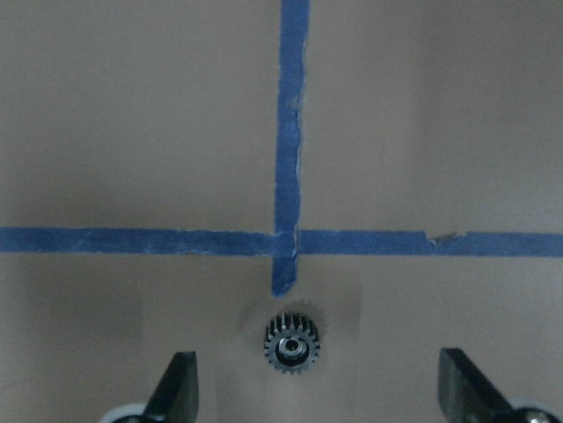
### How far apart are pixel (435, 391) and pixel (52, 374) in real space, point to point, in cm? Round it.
Between pixel (435, 391) and pixel (52, 374), the distance is 16 centimeters.

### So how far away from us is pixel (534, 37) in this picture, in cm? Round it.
In this image, the depth of pixel (534, 37) is roughly 15 centimeters.

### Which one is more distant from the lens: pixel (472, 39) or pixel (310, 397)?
Of the two, pixel (472, 39) and pixel (310, 397), the farther is pixel (310, 397).

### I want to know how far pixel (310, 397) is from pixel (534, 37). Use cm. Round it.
distance from pixel (310, 397) to pixel (534, 37) is roughly 16 centimeters

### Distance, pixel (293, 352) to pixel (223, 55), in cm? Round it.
As the crow flies, pixel (293, 352) to pixel (223, 55) is 12 centimeters.

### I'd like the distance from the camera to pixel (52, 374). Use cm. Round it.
Pixel (52, 374) is at a depth of 17 centimeters.

